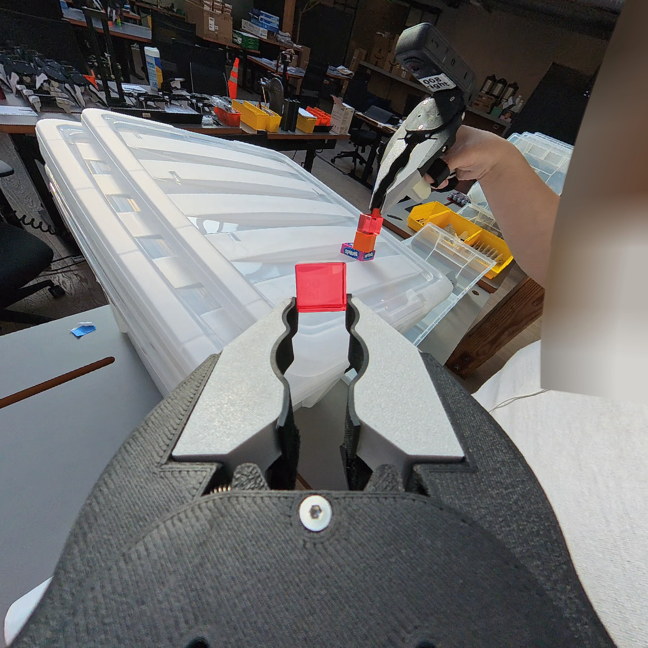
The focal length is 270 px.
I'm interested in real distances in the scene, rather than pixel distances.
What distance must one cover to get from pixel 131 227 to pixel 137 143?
0.202 meters

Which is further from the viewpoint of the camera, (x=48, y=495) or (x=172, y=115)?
(x=172, y=115)

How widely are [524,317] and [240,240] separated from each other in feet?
5.491

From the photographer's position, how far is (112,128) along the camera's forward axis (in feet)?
1.313

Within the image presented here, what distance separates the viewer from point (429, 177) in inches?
14.28

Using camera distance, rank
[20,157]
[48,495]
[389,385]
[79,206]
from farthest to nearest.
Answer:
1. [20,157]
2. [48,495]
3. [79,206]
4. [389,385]

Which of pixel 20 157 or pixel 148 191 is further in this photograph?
pixel 20 157

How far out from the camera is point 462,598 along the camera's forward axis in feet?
0.134

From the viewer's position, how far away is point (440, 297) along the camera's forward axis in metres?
0.440

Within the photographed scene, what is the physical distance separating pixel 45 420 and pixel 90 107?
1775 mm

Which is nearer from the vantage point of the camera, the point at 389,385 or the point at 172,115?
the point at 389,385

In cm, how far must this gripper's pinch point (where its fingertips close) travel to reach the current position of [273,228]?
26.7

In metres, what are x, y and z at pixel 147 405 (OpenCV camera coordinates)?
(-0.366, 0.170, 0.565)

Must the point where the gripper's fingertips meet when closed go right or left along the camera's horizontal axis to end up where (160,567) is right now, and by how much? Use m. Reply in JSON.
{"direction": "left", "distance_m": 0.026}

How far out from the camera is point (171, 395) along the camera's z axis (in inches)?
3.12

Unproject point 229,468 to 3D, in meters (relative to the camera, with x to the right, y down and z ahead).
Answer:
(-0.022, 0.034, 0.064)

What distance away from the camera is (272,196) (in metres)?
0.465

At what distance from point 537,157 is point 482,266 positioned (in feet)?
2.057

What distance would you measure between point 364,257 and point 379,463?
0.370 metres

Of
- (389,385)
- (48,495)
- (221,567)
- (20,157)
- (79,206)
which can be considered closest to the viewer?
(221,567)

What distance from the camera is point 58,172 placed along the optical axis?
1.111 ft

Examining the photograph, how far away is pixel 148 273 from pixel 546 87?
7458 millimetres

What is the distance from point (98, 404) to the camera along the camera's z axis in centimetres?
54.2

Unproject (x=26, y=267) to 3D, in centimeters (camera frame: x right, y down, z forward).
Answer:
(-114.1, -21.7, 104.4)

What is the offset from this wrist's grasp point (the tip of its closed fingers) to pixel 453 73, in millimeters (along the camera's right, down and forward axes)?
(149, -274, 160)

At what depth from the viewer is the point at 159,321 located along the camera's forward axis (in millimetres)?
239

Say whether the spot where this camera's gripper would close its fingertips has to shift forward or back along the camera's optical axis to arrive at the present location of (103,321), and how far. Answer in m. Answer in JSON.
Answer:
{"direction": "forward", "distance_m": 0.511}
